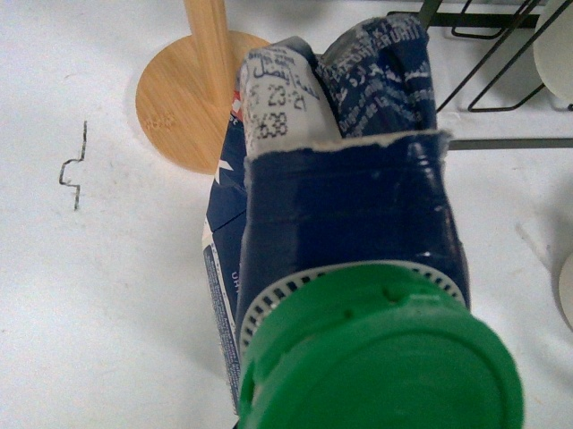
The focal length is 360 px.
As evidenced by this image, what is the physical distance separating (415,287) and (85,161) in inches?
10.55

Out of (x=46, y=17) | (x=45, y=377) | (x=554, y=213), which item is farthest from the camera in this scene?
(x=46, y=17)

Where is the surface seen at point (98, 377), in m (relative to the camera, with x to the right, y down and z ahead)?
(-0.115, 0.096, 0.216)

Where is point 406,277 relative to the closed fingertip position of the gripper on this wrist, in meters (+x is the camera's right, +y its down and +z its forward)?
(0.011, -0.012, -0.044)

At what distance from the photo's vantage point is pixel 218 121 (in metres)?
0.26

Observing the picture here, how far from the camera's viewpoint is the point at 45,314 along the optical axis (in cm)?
22.5

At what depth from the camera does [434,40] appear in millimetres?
311

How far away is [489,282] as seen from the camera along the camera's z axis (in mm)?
250

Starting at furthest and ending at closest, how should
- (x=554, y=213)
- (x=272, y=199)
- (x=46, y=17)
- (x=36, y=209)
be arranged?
1. (x=46, y=17)
2. (x=554, y=213)
3. (x=36, y=209)
4. (x=272, y=199)

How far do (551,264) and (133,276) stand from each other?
295mm

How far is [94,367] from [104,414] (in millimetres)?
28

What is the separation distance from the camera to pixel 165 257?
241 mm

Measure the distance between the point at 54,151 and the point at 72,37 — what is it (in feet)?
0.35

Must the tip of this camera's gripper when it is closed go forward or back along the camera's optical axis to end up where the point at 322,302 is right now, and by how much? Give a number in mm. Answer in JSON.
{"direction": "back", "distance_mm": 45}

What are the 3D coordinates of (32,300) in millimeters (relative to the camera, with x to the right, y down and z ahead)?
(-163, 52, 227)

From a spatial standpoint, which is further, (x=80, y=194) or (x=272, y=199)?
(x=80, y=194)

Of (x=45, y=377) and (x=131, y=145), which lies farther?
(x=131, y=145)

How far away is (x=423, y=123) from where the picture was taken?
0.06m

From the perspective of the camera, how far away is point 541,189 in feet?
0.90

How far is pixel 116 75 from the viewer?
0.28 m

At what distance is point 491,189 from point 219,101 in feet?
0.71

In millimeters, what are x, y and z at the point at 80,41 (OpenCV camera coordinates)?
(-170, -147, 292)

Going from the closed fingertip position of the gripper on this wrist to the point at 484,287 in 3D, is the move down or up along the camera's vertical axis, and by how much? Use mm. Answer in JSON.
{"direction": "down", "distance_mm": 26}

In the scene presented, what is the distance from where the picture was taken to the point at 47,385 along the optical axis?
0.21m

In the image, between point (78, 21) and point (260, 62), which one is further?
point (78, 21)

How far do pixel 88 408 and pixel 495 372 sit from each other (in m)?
0.23

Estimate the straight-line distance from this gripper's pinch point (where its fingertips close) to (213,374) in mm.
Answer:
150
